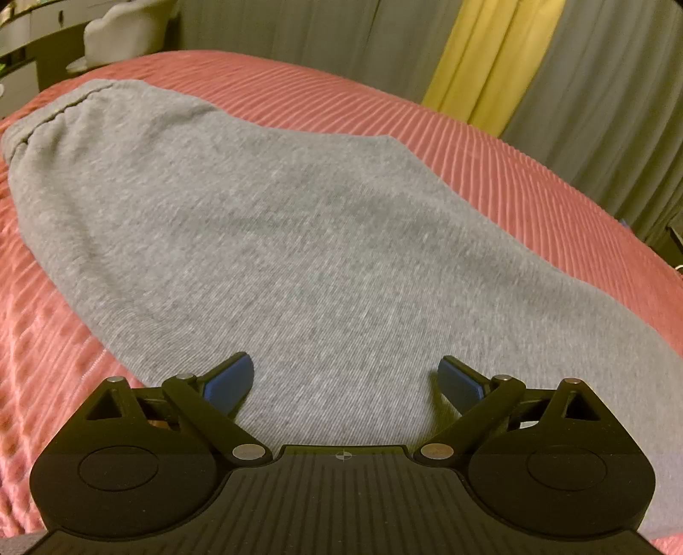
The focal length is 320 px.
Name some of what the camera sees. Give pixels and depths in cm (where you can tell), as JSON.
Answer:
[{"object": "pale chair", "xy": [124, 30]}, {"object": "pink ribbed bedspread", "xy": [512, 179], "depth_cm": 38.8}]

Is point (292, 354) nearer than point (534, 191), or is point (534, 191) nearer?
point (292, 354)

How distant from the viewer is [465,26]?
2.800 ft

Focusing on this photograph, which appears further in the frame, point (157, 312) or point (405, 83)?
point (405, 83)

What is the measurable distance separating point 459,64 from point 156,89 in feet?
3.930

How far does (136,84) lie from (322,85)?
1.150ft

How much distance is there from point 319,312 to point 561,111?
1374 mm

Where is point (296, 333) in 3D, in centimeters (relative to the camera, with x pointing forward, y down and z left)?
(15.0, 2.3, 2.3)

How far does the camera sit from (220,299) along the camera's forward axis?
152 mm

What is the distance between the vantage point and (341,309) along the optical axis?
0.533ft

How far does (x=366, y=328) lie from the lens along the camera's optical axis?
15.9 centimetres

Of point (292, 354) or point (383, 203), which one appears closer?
point (292, 354)

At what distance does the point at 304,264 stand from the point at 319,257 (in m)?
0.010

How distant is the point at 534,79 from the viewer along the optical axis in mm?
900

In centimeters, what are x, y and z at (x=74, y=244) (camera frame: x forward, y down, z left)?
(13.2, -2.3, 15.4)

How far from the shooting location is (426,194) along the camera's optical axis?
0.702 feet

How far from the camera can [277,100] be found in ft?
1.254

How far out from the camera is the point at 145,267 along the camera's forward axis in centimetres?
15.1
